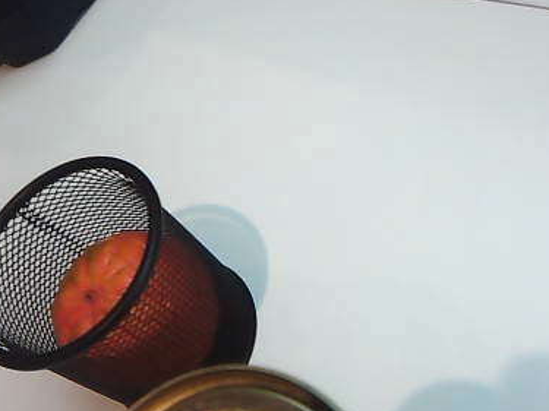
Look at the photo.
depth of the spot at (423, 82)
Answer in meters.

Roughly 0.357 meters.

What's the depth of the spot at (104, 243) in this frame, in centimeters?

Maybe 28.8 centimeters.

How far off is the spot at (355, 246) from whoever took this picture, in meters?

Maybe 0.323 meters.

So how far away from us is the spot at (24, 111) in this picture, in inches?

I'd estimate 19.4 inches.

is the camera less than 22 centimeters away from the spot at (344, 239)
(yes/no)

no

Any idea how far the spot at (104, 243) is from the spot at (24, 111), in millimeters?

Roughly 249 millimeters in a straight line.

